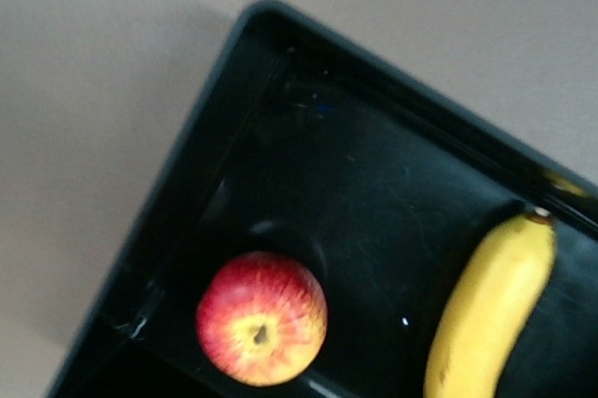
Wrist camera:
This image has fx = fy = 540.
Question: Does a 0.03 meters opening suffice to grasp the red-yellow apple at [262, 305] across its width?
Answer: no

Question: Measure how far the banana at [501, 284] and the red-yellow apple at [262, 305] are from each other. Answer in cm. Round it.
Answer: around 13 centimeters

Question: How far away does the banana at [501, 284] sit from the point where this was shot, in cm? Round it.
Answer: around 29 centimeters

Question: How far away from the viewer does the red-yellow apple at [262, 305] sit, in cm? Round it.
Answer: around 28 centimeters

